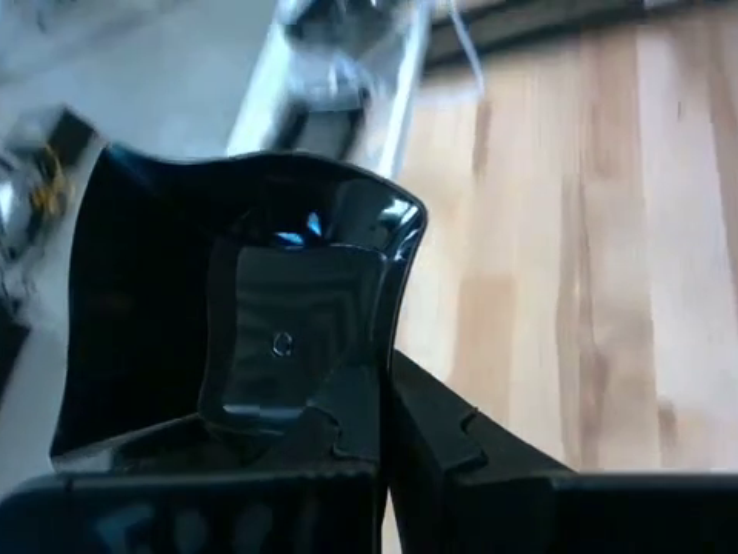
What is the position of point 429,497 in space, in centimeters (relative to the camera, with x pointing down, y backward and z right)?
(3.1, -6.9, 0.8)

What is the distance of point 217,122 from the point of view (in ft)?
7.275

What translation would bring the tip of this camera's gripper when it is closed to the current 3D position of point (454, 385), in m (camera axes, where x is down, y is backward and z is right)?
(0.060, -0.262, 0.059)

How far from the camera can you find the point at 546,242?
38.8cm

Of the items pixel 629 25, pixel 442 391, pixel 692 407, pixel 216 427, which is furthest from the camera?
pixel 629 25

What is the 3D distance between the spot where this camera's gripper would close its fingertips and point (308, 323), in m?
0.029

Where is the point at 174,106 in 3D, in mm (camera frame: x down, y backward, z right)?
(-855, -2448, -981)

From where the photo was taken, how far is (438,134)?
1.581 ft

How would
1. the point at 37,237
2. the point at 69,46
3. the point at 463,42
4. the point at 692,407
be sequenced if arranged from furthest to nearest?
the point at 69,46 → the point at 37,237 → the point at 463,42 → the point at 692,407

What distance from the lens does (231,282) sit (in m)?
0.141

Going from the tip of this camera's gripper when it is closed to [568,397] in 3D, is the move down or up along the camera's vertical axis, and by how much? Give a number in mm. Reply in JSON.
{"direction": "down", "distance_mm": 60}

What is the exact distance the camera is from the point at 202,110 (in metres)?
2.324

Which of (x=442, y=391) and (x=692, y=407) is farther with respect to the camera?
(x=692, y=407)

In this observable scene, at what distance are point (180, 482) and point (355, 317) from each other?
0.294 ft

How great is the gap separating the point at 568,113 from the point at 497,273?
15.4cm

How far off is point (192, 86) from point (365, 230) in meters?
2.668

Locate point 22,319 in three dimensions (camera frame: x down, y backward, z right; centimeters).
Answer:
(20.8, -232.1, -170.3)

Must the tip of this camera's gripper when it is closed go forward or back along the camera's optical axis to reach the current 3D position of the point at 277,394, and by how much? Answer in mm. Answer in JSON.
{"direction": "forward", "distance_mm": 22}

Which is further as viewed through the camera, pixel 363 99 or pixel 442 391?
pixel 363 99

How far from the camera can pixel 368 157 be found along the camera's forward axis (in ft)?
0.973

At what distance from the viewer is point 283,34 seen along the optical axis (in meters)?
0.370

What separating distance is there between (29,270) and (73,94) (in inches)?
51.92

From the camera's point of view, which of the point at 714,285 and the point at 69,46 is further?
the point at 69,46

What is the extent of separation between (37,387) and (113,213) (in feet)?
7.829

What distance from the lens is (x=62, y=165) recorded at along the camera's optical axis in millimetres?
2681

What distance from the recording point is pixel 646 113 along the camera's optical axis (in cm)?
39.7

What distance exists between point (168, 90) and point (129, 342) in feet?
9.187
